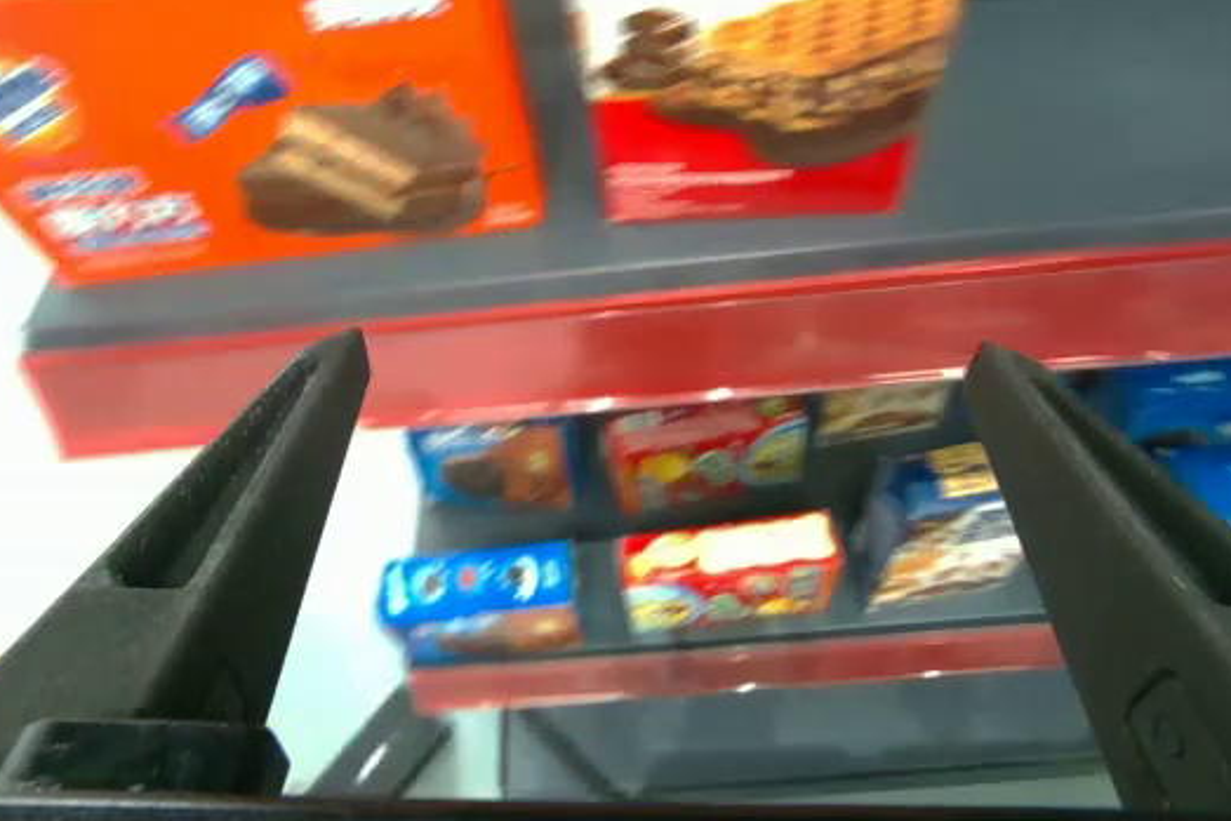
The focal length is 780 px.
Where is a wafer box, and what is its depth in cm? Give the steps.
Pixel: (770, 92)
Endpoints: (589, 97), (930, 97)
Size in pixels = 930 − 589 = 341 px
True size ≈ 9.4 cm
Distance = focal length × true size ÷ size in pixels = 780 × 9.4 ÷ 341 = 21.5 cm
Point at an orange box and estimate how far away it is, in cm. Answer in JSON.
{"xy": [241, 116], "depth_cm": 21.6}
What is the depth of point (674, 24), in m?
0.198
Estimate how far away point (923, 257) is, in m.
0.242
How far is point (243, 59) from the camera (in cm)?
20.3
